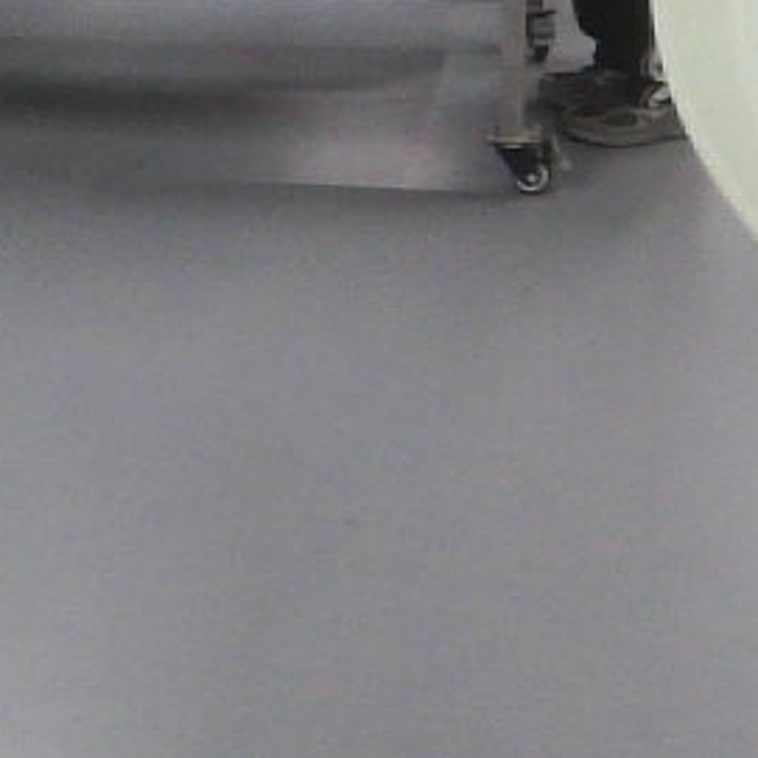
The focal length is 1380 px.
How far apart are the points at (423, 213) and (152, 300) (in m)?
0.486
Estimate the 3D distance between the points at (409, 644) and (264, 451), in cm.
39.3
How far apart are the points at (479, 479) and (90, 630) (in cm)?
47.9
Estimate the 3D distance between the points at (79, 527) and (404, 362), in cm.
51.6
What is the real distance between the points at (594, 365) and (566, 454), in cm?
22.5
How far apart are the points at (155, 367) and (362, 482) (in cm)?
39.7
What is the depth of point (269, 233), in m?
2.218
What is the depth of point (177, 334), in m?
1.945
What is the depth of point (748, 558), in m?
1.468
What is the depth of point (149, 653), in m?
1.363
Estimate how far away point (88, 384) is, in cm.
185.3
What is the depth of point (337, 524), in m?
1.547
